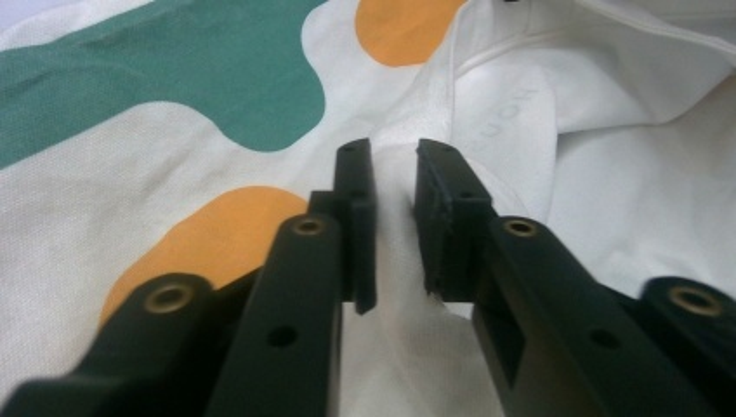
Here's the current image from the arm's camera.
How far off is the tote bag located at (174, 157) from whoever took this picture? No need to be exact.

15 centimetres

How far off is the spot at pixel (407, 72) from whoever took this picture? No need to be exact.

21 centimetres

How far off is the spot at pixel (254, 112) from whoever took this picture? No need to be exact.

17 centimetres

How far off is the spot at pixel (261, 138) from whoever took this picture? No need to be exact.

17 centimetres

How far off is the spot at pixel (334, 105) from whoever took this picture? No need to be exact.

19 centimetres

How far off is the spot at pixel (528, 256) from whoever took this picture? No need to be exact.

7 centimetres

